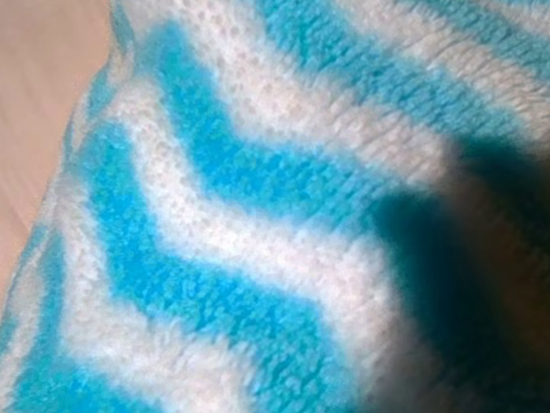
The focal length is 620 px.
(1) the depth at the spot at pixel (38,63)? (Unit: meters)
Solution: 0.241 m
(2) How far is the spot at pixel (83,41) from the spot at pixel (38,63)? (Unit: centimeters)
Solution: 2.0 cm
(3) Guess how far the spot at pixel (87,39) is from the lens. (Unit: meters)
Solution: 0.233 m
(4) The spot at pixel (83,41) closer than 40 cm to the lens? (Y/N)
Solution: Y
